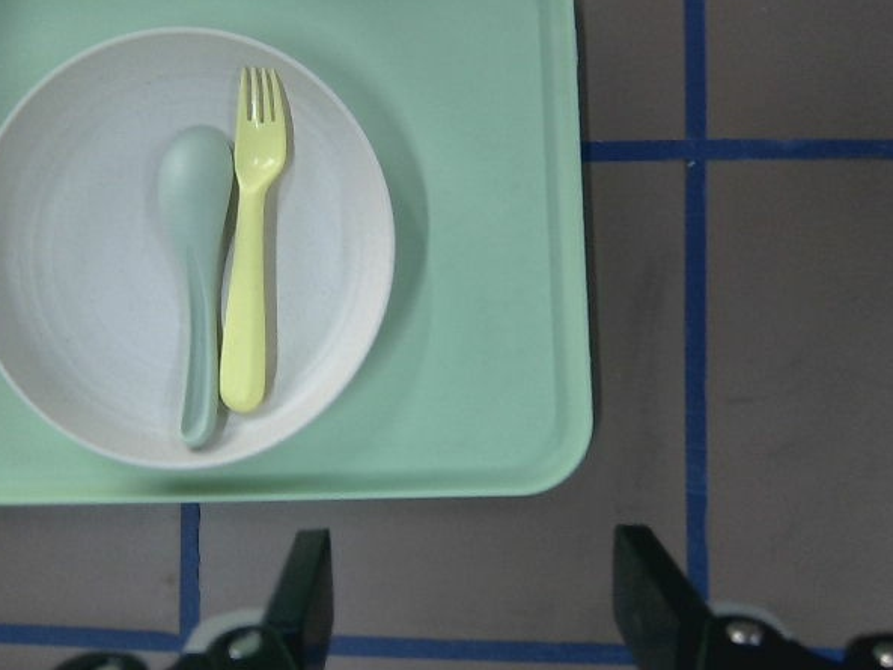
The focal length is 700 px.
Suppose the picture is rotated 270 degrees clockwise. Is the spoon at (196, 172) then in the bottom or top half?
bottom
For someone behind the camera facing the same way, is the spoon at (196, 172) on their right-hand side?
no
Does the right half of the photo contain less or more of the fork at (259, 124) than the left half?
less
